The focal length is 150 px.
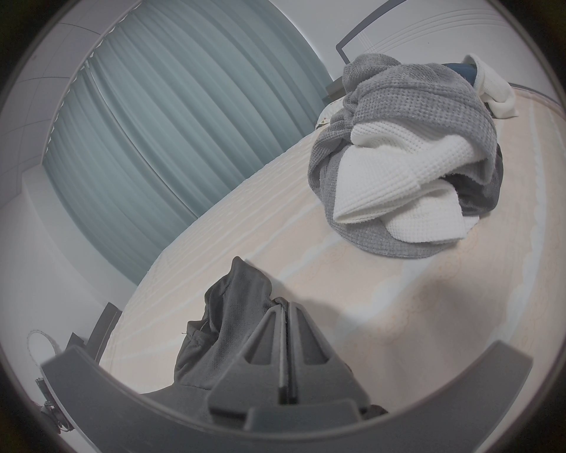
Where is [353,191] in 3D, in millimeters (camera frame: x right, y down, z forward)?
(46, -22, 93)

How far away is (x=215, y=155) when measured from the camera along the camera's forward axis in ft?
3.668

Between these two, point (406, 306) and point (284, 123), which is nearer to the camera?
point (406, 306)

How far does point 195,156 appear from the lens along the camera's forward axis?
1.091 m

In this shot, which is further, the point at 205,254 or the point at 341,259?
the point at 205,254

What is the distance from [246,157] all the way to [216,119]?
15.53 inches

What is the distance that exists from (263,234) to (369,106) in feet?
0.690

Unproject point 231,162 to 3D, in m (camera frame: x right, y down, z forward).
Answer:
(-0.423, -0.525, 1.163)

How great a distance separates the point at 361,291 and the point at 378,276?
0.017 meters

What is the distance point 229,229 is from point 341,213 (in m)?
0.324

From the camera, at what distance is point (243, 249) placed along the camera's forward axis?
248mm

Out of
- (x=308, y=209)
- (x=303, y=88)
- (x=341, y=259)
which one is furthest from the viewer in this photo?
(x=303, y=88)

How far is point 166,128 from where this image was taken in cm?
92.6

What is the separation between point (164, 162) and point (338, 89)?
1562mm

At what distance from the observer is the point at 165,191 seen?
1168 millimetres

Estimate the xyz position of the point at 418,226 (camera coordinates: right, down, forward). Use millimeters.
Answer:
(83, 0, 74)

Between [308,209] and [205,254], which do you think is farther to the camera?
[205,254]

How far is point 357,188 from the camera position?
0.297 ft

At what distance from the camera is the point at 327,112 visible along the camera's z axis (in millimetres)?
718

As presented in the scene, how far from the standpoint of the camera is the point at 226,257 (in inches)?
10.43

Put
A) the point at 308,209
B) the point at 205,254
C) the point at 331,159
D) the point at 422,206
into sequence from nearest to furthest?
the point at 422,206 → the point at 331,159 → the point at 308,209 → the point at 205,254

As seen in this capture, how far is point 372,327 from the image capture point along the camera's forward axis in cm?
7.6

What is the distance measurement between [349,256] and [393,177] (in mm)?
76
